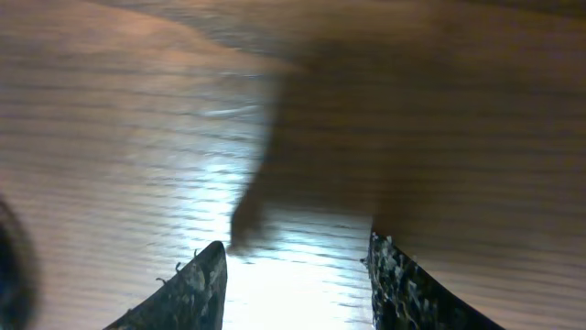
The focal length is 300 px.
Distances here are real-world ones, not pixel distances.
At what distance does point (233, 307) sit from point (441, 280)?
0.073 meters

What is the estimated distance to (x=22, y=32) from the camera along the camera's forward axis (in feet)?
0.301

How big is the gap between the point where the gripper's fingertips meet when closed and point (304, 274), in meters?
0.009

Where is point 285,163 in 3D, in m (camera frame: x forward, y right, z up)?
(0.092, -0.002, 0.000)

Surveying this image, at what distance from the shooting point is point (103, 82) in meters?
0.093

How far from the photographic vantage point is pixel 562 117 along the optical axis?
0.077 metres

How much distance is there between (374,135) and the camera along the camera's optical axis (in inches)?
3.36

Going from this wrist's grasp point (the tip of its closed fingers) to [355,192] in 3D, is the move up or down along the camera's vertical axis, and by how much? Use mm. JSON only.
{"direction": "up", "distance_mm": 26}

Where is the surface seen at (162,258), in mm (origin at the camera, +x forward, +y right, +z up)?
(109, -47, -35)

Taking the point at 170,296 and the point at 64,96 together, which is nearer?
the point at 170,296

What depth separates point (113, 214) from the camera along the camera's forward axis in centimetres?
10.6

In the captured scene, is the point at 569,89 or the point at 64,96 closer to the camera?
the point at 569,89

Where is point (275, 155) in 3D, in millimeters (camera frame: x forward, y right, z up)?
(91, -5, 2)

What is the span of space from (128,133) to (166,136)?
0.013 m

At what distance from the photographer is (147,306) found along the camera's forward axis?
6.0 centimetres

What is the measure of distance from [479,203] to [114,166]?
0.383 feet

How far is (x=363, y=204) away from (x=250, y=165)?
3.7cm

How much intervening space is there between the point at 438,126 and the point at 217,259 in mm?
78

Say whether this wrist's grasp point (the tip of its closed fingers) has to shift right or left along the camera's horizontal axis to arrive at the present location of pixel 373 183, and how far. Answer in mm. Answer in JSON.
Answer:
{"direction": "right", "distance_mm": 25}

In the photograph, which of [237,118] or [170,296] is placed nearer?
[170,296]

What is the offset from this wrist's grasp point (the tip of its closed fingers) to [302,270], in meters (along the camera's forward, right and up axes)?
(0.007, 0.004, -0.002)

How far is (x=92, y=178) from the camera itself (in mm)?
103

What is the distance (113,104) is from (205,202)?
0.043 meters

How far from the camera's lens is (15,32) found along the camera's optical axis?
9.2 centimetres

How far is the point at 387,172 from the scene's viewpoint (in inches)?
3.46
